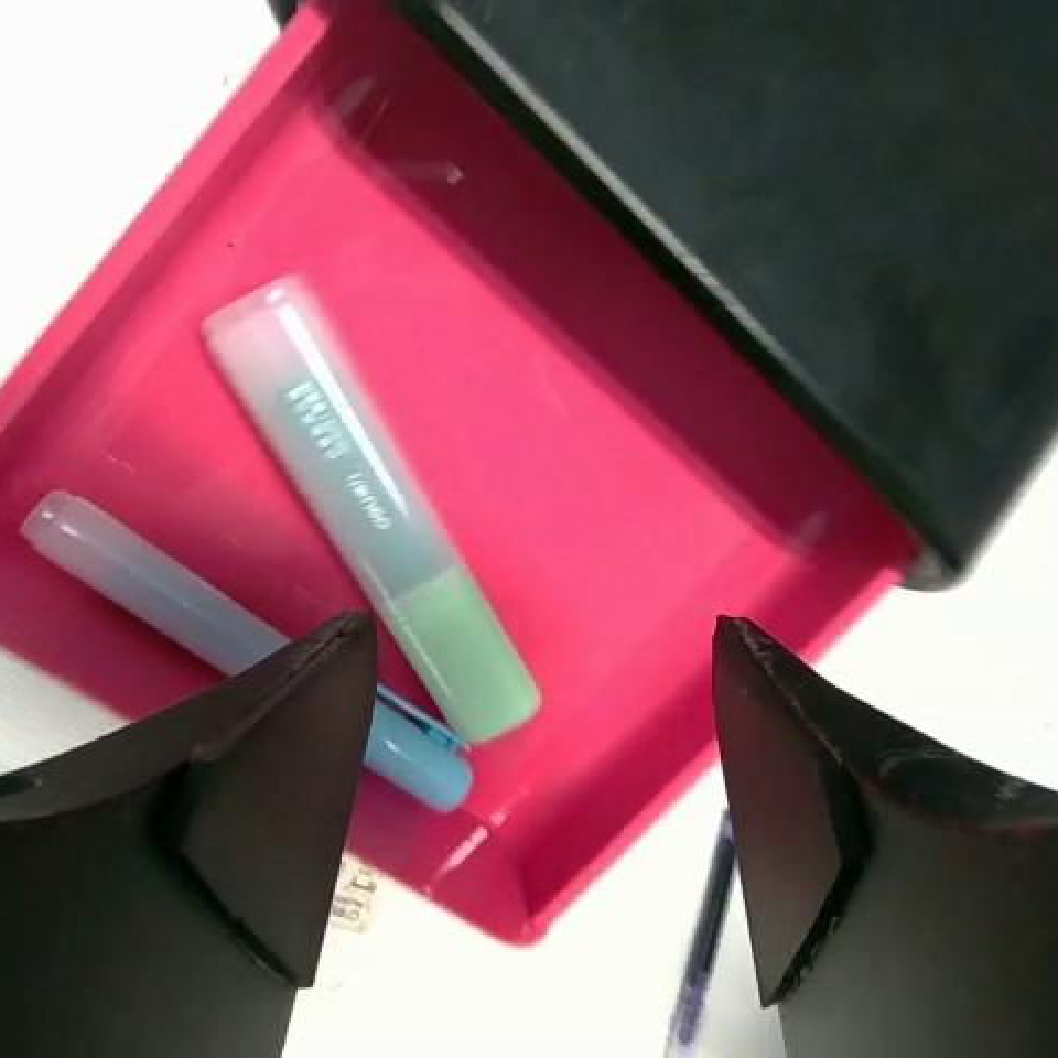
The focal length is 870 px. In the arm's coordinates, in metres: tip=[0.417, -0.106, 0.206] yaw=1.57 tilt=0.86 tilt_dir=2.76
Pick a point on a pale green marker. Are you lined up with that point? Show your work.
Pale green marker: at (272, 342)
Spot straight below the gripper: (446, 583)
Gap right in the image ~ -0.038 m
Gap up in the image ~ 0.055 m
Image right, in the arm's axes = (cos(yaw), sin(yaw)) = (cos(1.57), sin(1.57)) = (0.001, 1.000)
Image up, in the arm's axes = (-sin(yaw), cos(yaw)) = (-1.000, 0.001)
Move = gap right * image right + gap up * image up = -0.038 * (0.001, 1.000) + 0.055 * (-1.000, 0.001) = (-0.055, -0.038) m
New position = tip + move = (0.417, -0.106) + (-0.055, -0.038) = (0.362, -0.144) m
Length of the move = sqrt((-0.055)**2 + (-0.038)**2) = 0.067 m
Lined up (within 0.02 m)? 0.067 >= 0.02, so no
